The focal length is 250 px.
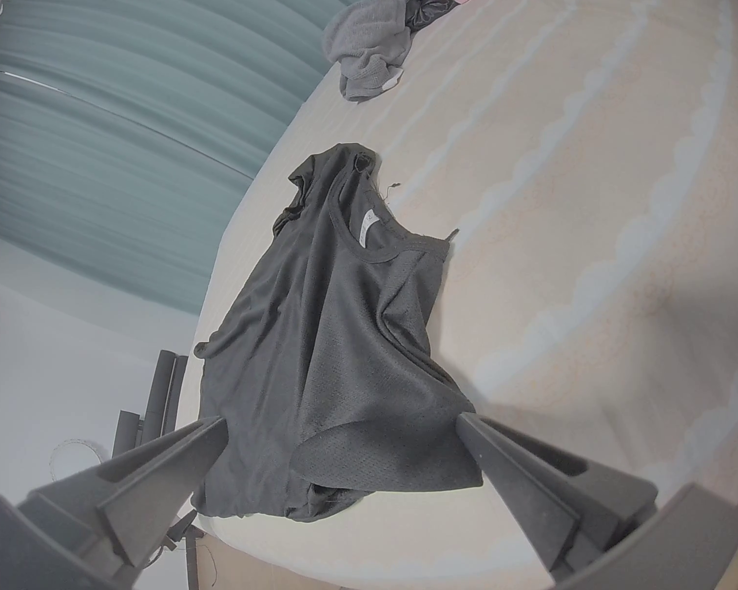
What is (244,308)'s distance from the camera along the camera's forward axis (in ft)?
1.256

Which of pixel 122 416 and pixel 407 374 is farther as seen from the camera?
pixel 122 416

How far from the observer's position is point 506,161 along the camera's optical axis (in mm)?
137

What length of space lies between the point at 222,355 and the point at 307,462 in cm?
38.0

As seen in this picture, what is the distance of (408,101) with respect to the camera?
0.248 meters

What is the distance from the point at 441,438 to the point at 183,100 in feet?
5.887

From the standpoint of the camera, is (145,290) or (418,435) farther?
(145,290)

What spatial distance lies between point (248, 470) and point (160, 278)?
2399mm

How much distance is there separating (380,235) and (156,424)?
2.379m

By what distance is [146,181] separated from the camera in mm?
1206

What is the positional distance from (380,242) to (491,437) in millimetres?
152

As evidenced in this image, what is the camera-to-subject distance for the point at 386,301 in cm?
15.5

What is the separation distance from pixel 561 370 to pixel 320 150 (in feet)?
1.528

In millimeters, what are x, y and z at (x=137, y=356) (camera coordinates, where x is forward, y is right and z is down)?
(1787, -2210, 604)

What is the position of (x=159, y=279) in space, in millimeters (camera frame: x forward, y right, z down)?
(1820, -1890, -141)

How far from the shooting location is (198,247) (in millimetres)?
1717

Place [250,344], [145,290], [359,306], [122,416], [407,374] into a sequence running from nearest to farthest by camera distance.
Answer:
[407,374] < [359,306] < [250,344] < [122,416] < [145,290]

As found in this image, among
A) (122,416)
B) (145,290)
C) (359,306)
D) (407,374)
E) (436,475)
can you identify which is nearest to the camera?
(436,475)

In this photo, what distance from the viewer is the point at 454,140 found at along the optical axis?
17.6 centimetres

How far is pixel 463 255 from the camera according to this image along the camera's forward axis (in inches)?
5.54

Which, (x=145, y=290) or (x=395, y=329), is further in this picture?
(x=145, y=290)

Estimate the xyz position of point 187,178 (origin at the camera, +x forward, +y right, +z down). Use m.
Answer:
(1.302, -1.171, -0.780)

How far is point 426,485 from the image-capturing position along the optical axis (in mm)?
87
